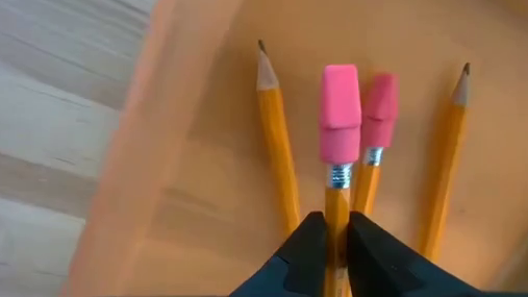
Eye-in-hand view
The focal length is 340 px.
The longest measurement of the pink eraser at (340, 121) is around 25 mm.
